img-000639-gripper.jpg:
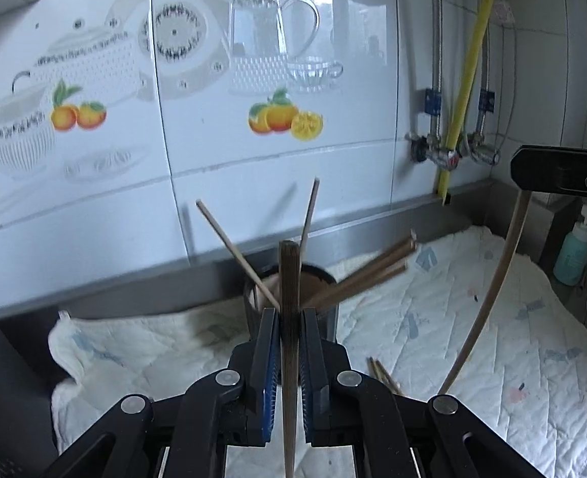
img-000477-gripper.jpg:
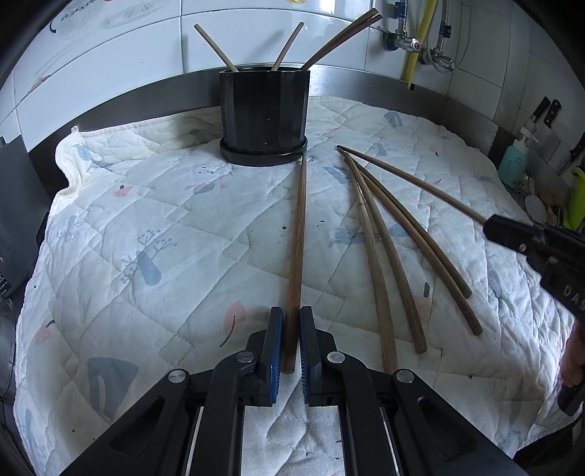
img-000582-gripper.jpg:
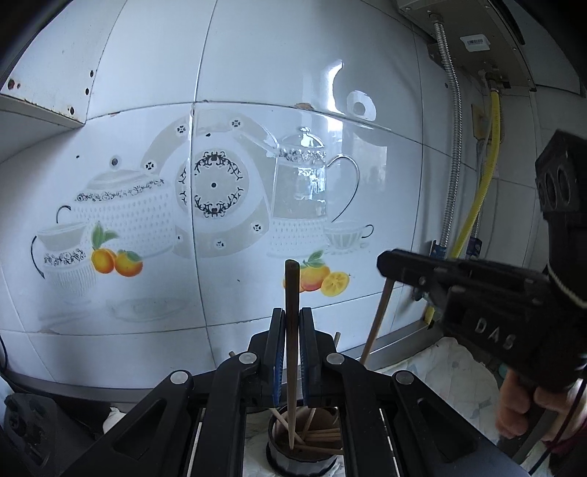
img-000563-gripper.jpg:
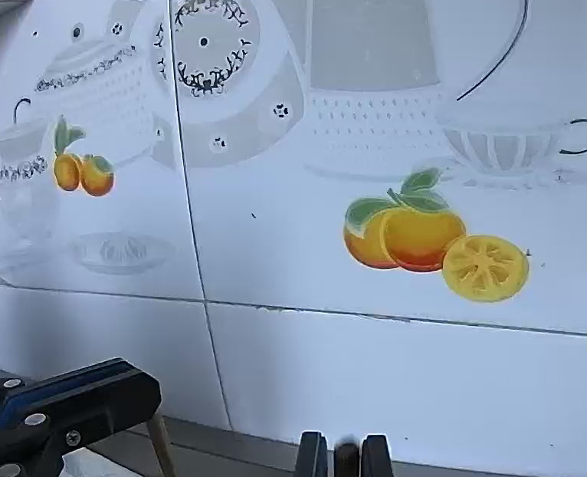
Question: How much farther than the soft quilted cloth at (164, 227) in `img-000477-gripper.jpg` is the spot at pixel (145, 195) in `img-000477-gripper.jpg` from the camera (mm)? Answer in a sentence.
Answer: Relative to the camera, the spot at pixel (145, 195) in `img-000477-gripper.jpg` is deeper than the soft quilted cloth at (164, 227) in `img-000477-gripper.jpg` by 29 mm.

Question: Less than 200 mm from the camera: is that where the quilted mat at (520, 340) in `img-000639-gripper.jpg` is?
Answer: No.

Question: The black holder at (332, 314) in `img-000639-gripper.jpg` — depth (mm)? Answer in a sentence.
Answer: The black holder at (332, 314) in `img-000639-gripper.jpg` sits 327 mm from the camera.

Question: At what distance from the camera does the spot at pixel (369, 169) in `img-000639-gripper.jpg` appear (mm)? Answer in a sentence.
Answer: The estimated depth of the spot at pixel (369, 169) in `img-000639-gripper.jpg` from the camera is 458 mm.

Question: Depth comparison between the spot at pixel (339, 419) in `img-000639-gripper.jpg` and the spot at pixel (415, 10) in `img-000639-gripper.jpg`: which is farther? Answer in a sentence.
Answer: Looking at the spot at pixel (339, 419) in `img-000639-gripper.jpg` and the spot at pixel (415, 10) in `img-000639-gripper.jpg`, the one further back is the spot at pixel (415, 10) in `img-000639-gripper.jpg`.

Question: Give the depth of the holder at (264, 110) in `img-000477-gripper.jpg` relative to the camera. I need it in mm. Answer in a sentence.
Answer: The distance from the camera to the holder at (264, 110) in `img-000477-gripper.jpg` is 197 mm.

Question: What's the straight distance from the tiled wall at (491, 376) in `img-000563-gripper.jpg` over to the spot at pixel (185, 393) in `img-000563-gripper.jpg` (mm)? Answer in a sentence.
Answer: The real-world distance between the tiled wall at (491, 376) in `img-000563-gripper.jpg` and the spot at pixel (185, 393) in `img-000563-gripper.jpg` is approximately 229 mm.

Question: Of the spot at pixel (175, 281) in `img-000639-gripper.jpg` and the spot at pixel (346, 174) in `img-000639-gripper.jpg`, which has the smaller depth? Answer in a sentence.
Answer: In the comparison between the spot at pixel (175, 281) in `img-000639-gripper.jpg` and the spot at pixel (346, 174) in `img-000639-gripper.jpg`, the closer to the camera is the spot at pixel (175, 281) in `img-000639-gripper.jpg`.

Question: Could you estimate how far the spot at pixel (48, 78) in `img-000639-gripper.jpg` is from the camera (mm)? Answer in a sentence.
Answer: The spot at pixel (48, 78) in `img-000639-gripper.jpg` lies at roughly 219 mm from the camera.

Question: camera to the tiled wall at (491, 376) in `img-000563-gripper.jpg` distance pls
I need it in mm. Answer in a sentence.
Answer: In camera coordinates, the tiled wall at (491, 376) in `img-000563-gripper.jpg` has a depth of 247 mm.

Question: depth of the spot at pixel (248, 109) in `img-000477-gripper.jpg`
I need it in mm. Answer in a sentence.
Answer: The camera depth at the spot at pixel (248, 109) in `img-000477-gripper.jpg` is 196 mm.

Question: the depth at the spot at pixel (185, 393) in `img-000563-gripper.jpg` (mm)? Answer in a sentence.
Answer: The spot at pixel (185, 393) in `img-000563-gripper.jpg` sits 347 mm from the camera.

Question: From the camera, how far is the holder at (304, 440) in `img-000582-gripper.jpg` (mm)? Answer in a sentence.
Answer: The distance between the lens and the holder at (304, 440) in `img-000582-gripper.jpg` is 243 mm.

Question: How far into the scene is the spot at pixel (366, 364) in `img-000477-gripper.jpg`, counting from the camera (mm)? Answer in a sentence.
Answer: From the lens, the spot at pixel (366, 364) in `img-000477-gripper.jpg` is about 112 mm away.

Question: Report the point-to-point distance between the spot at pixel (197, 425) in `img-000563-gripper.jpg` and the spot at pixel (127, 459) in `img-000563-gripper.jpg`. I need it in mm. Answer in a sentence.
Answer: The Euclidean distance from the spot at pixel (197, 425) in `img-000563-gripper.jpg` to the spot at pixel (127, 459) in `img-000563-gripper.jpg` measures 85 mm.

